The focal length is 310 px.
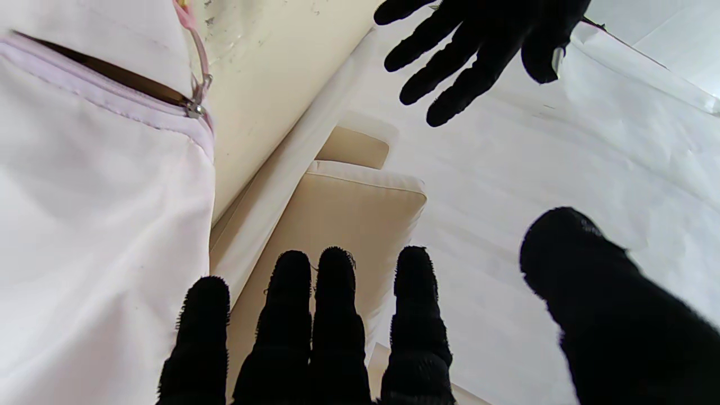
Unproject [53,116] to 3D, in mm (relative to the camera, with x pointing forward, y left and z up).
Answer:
(140, 136, 40)

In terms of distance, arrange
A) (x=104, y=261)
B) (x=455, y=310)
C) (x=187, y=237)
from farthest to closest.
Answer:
1. (x=455, y=310)
2. (x=187, y=237)
3. (x=104, y=261)

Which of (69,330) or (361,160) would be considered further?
(361,160)

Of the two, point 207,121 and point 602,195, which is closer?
point 207,121

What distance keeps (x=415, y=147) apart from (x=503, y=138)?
193 millimetres

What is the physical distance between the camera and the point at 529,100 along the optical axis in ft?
2.247

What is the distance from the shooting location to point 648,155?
657 millimetres

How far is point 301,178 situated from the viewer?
0.548m

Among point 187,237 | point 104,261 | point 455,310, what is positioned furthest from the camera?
point 455,310

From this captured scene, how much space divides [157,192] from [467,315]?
18.22 inches

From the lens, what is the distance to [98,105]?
159mm

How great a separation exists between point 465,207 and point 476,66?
0.376m

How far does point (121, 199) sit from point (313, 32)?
0.287 m

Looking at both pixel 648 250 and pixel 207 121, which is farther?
pixel 648 250

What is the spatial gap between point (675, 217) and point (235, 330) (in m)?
0.839

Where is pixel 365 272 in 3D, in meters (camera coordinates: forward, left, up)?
(0.490, -0.028, -0.112)

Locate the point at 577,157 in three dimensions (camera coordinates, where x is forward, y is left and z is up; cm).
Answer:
(63.1, -47.4, 9.3)

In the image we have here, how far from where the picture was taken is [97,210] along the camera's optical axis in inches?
7.88

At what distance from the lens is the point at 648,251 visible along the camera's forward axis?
55.6cm

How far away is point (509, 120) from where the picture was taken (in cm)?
65.7

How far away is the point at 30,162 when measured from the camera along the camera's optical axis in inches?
5.57

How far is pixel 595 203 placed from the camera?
58.9cm

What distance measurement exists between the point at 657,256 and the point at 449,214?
0.392 metres
